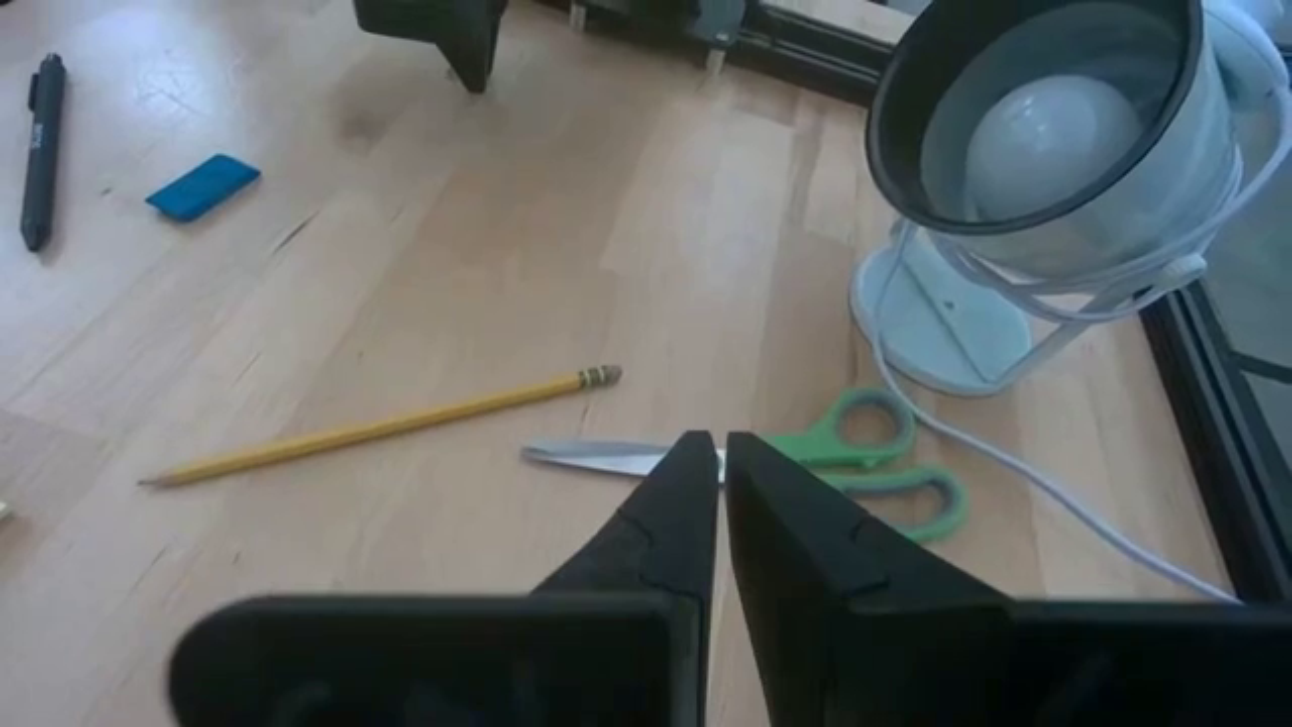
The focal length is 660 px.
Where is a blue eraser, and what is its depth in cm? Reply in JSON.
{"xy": [223, 174], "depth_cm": 32.5}
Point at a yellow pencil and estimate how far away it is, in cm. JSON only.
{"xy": [598, 376], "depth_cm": 29.9}
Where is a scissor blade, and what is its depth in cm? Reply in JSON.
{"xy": [620, 457], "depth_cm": 27.9}
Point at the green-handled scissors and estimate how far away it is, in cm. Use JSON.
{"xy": [818, 447], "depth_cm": 29.6}
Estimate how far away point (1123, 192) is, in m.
0.214
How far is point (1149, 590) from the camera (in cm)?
29.4
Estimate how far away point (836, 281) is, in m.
0.374
